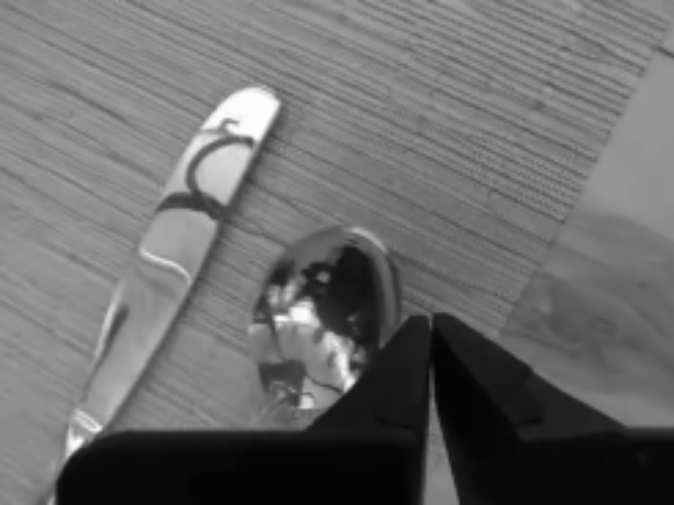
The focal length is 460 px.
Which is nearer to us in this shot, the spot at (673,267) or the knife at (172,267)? The spot at (673,267).
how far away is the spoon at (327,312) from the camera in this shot 122 millimetres.
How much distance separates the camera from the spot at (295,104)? 125 millimetres.
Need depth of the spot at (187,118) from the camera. 135 millimetres.
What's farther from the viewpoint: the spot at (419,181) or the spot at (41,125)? The spot at (41,125).
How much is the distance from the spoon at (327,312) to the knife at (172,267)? 52 millimetres.
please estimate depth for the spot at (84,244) 150 millimetres.
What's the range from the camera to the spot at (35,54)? 146 millimetres.
